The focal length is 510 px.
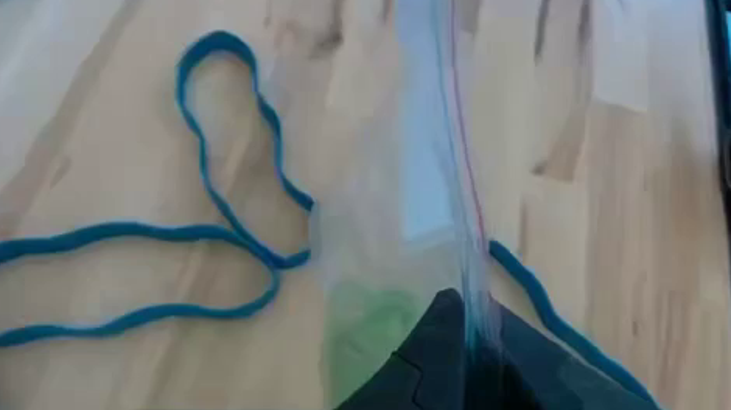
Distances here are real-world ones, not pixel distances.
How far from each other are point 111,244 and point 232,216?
0.062 metres

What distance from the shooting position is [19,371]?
24.0 centimetres

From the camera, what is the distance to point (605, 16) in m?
0.384

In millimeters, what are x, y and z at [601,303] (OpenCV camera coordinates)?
(138, 58, 283)

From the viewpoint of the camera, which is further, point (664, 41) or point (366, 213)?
point (664, 41)

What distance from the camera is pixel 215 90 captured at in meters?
0.316

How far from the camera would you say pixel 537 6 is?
0.379 meters

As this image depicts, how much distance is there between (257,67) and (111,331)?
175mm

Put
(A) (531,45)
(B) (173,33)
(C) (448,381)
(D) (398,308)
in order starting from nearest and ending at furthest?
(C) (448,381) < (D) (398,308) < (B) (173,33) < (A) (531,45)

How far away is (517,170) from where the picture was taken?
31.6 cm

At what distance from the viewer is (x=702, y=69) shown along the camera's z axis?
0.372 m

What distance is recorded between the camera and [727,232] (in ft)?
1.026

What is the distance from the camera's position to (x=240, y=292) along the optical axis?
266mm

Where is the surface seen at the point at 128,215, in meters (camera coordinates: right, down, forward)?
(-0.126, 0.006, 0.277)

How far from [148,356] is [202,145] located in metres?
0.117

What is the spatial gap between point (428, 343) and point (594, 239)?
0.859ft

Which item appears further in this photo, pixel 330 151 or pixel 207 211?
pixel 330 151
